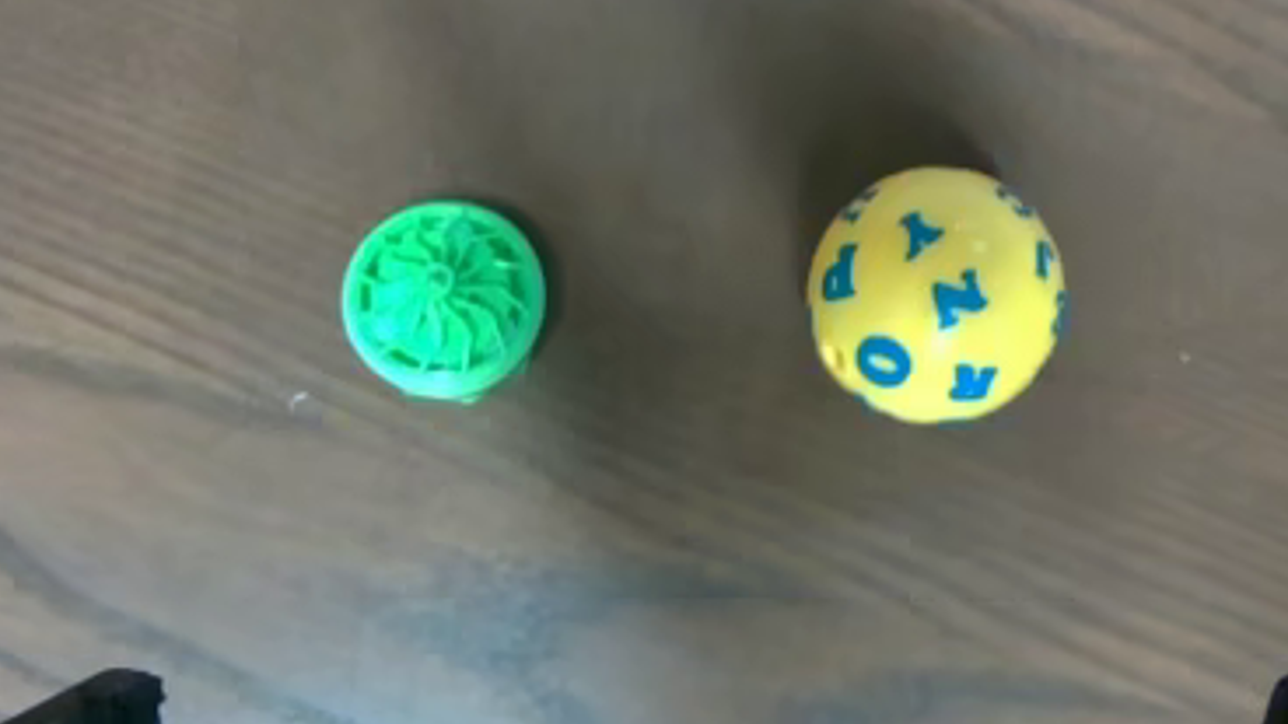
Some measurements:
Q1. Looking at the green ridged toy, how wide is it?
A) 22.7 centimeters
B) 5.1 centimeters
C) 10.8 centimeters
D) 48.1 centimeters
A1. B) 5.1 centimeters

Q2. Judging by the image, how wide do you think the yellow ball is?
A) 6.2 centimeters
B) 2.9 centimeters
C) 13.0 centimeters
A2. A) 6.2 centimeters

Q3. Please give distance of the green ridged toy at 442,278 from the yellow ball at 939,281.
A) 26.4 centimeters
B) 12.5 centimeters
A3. B) 12.5 centimeters

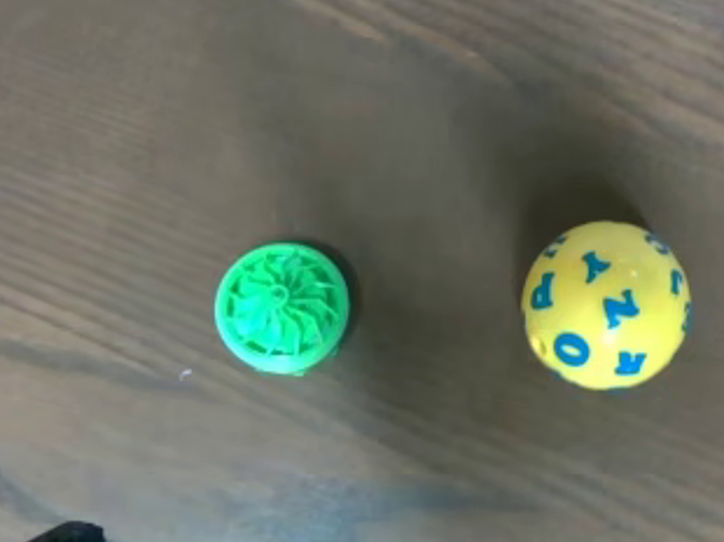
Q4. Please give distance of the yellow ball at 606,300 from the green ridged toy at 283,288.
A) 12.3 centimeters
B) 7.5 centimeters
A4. A) 12.3 centimeters

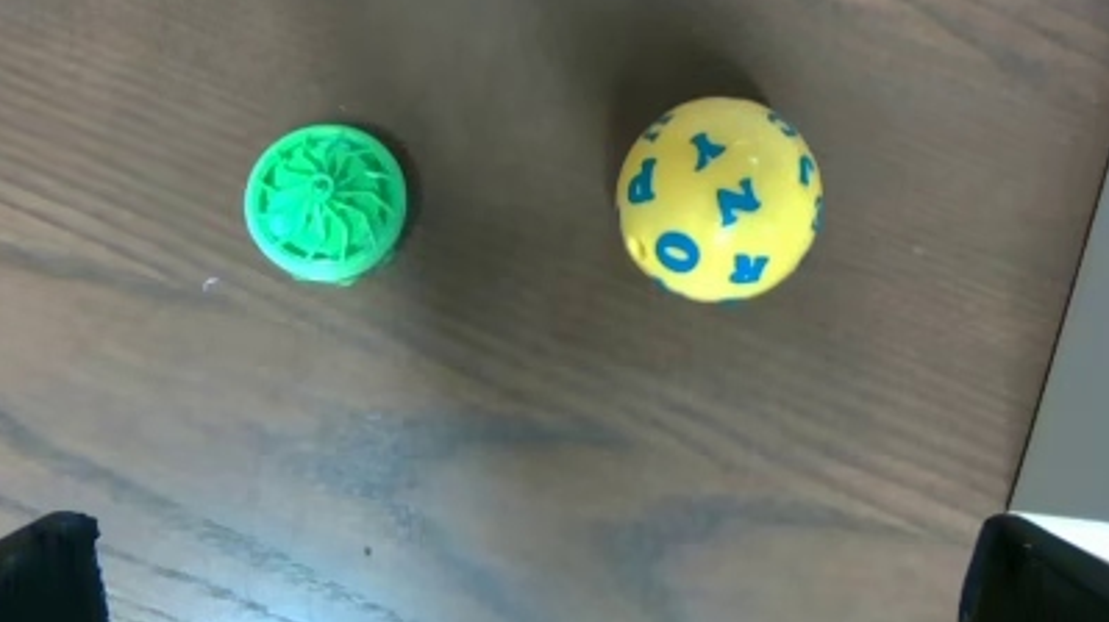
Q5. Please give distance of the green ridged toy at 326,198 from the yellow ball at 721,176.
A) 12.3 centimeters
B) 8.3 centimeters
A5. A) 12.3 centimeters

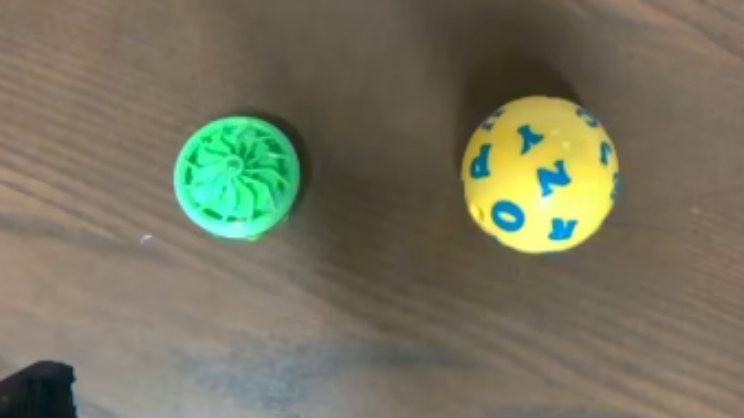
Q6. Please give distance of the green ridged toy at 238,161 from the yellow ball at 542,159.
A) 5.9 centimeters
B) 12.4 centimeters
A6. B) 12.4 centimeters

